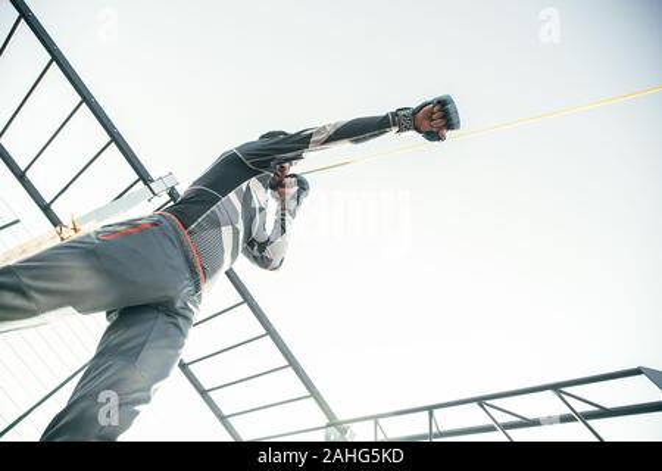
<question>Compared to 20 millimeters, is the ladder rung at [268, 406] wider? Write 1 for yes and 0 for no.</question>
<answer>1</answer>
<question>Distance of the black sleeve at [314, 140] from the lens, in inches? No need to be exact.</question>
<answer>52 inches</answer>
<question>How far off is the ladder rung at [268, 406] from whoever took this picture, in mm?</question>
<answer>3870 millimeters</answer>
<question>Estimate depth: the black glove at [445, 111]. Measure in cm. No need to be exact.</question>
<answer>131 centimeters</answer>
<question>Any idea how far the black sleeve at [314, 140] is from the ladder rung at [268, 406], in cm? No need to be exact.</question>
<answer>309 centimeters</answer>
